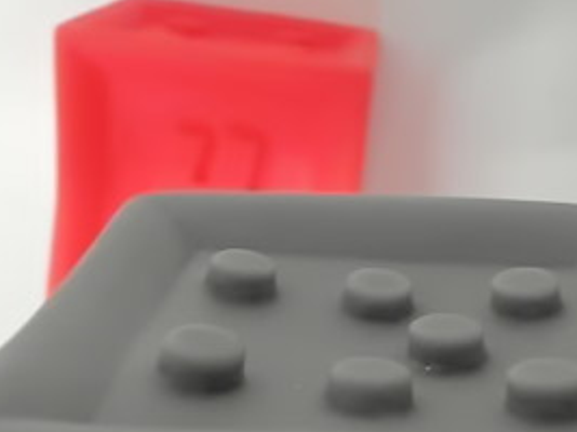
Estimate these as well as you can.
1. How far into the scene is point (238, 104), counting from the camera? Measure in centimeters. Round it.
around 19 centimeters
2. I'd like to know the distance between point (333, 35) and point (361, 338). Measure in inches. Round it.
around 6 inches
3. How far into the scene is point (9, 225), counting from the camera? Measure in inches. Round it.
around 10 inches
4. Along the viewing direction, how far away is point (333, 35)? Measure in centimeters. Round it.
around 23 centimeters
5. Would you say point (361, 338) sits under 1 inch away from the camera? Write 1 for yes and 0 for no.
0
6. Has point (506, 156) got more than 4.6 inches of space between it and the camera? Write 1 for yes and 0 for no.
1
